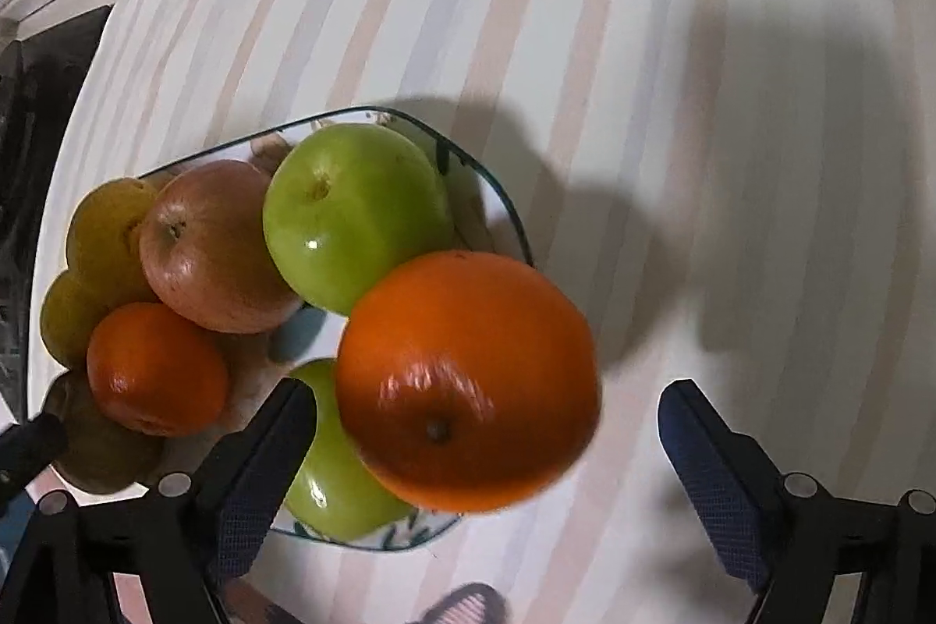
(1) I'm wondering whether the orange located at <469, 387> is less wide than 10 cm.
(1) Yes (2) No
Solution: (1)
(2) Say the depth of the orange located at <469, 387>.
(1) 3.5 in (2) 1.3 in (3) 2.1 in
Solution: (1)
